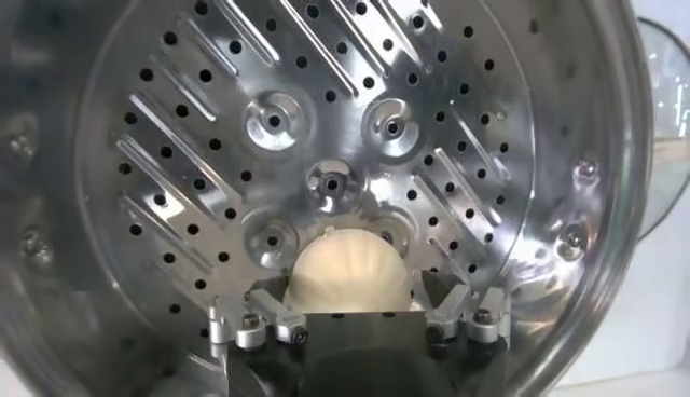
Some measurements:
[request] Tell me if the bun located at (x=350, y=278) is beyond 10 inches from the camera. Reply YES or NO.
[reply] NO
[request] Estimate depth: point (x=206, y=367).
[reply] 9 inches
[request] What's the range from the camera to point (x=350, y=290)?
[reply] 9 inches
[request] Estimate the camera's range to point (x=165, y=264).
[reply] 8 inches
